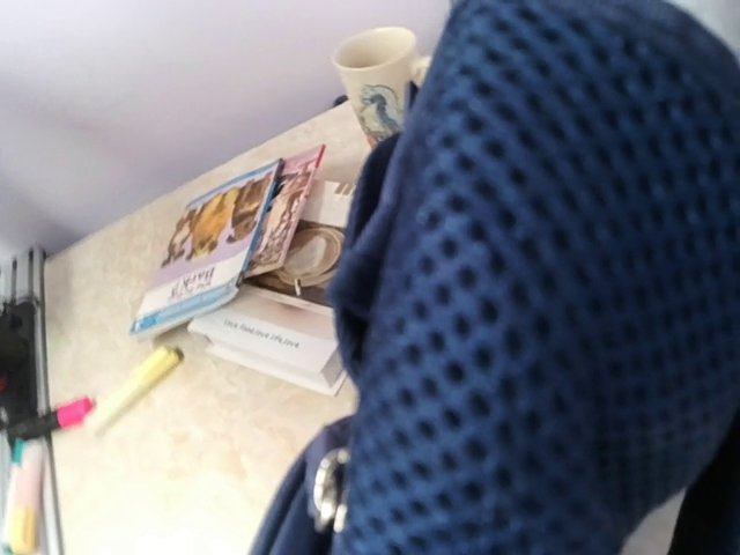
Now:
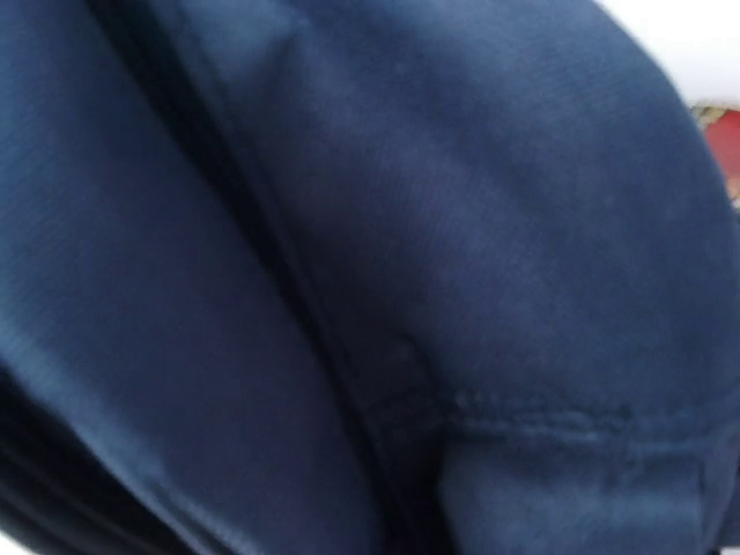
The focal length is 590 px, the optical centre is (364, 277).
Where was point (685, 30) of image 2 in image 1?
out of view
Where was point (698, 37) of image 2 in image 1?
out of view
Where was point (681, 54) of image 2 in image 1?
out of view
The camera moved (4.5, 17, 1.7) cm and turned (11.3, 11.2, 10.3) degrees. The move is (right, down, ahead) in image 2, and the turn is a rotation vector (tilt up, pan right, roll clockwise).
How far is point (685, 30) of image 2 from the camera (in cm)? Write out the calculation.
Same point in image 1: out of view, so can't triangulate
Depth by eye ≈ 45.4 cm
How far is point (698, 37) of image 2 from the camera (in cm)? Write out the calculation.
Same point in image 1: out of view, so can't triangulate
Depth by eye ≈ 44.7 cm
